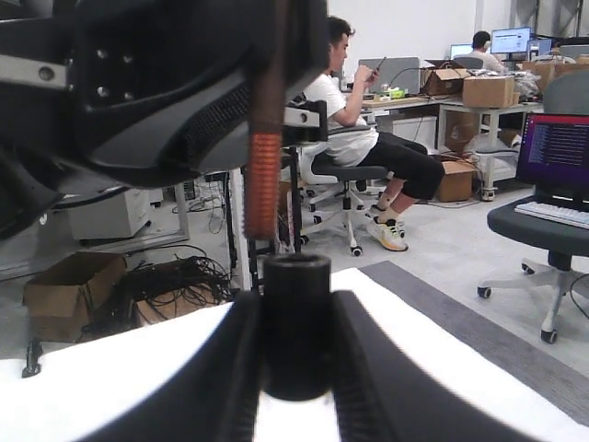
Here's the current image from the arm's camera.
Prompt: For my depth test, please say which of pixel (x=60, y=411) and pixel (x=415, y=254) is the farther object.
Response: pixel (x=415, y=254)

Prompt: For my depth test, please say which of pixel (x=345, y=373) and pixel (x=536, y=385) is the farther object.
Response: pixel (x=536, y=385)

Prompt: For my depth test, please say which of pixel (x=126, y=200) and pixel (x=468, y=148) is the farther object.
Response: pixel (x=468, y=148)

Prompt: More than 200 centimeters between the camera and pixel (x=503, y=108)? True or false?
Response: true

